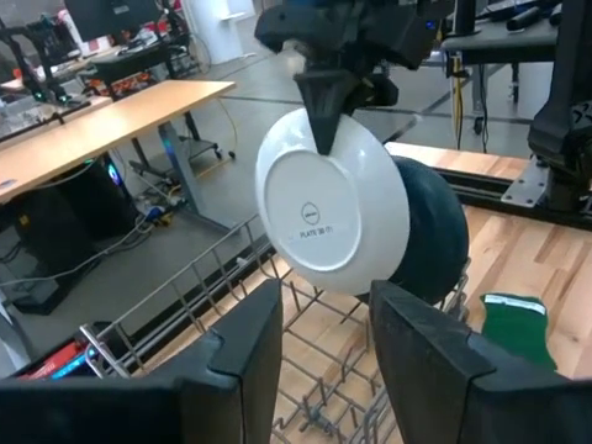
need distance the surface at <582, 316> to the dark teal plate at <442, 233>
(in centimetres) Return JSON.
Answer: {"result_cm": 22.4}
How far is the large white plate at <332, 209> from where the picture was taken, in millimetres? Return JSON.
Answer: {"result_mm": 384}
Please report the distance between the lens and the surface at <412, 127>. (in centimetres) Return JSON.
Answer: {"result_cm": 292.2}
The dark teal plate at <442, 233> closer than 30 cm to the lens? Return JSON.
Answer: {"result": false}
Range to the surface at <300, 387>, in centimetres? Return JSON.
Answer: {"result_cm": 45.8}
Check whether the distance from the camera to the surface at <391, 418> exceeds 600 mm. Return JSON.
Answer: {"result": false}
